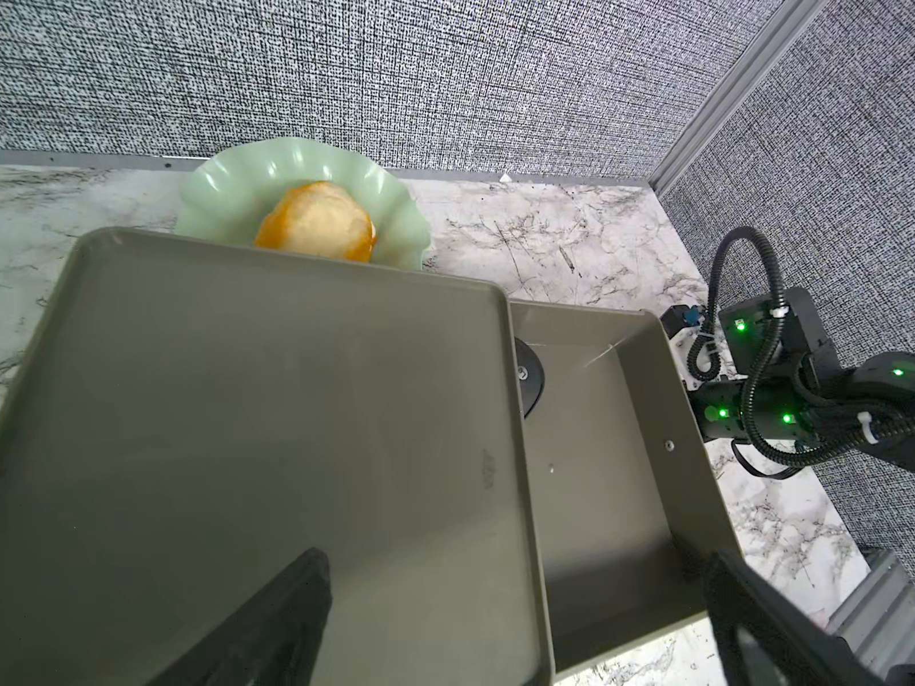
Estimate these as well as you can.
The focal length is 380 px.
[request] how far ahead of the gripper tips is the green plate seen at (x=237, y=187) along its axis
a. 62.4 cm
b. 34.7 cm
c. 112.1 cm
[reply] b
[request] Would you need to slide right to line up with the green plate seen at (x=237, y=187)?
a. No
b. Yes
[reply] a
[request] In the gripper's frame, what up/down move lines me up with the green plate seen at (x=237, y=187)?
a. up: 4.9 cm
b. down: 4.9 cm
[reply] a
